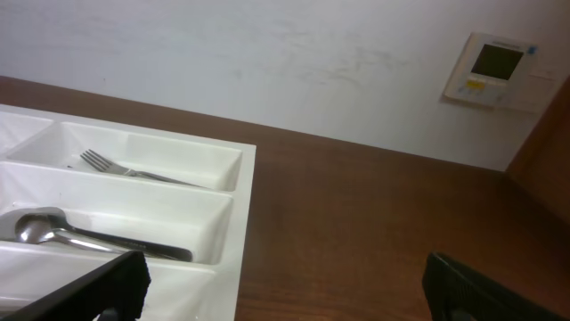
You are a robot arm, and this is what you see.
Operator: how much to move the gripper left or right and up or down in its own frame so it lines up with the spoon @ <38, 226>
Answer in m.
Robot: 0.229 to the left, 0.097 down
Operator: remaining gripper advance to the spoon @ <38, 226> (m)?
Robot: 0.144
